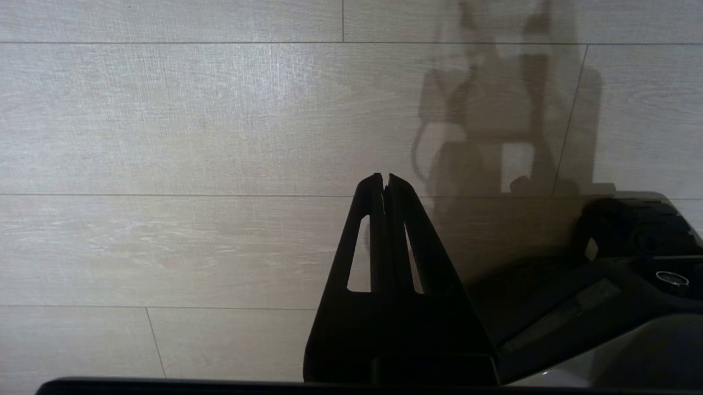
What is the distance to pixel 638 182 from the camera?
479 mm

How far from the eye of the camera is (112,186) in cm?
49.6

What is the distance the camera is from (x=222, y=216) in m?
0.510

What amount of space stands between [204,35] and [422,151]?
30.0cm

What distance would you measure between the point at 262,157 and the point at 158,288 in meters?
0.285

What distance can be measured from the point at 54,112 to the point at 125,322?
1.128 ft

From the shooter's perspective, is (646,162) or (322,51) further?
(646,162)

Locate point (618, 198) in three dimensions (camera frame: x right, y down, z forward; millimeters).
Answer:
(363, -1, 488)

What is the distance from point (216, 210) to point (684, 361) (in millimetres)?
519

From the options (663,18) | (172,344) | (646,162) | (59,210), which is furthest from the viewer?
(172,344)

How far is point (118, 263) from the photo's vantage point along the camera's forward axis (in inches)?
21.47

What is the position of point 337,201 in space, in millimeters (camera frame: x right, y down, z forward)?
(-22, 2, 498)

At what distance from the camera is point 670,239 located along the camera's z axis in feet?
1.253

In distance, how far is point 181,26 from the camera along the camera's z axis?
1.367 ft

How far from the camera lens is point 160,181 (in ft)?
1.613

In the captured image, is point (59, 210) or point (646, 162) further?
point (59, 210)

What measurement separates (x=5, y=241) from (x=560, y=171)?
809 mm

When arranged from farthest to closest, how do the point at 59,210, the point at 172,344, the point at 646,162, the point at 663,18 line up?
the point at 172,344, the point at 59,210, the point at 646,162, the point at 663,18

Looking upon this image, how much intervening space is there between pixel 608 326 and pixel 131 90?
0.560 meters

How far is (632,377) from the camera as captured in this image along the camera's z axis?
0.288 meters

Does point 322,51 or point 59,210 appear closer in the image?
point 322,51

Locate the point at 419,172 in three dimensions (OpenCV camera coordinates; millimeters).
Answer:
(88, -37, 480)

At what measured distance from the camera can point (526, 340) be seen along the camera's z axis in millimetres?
330
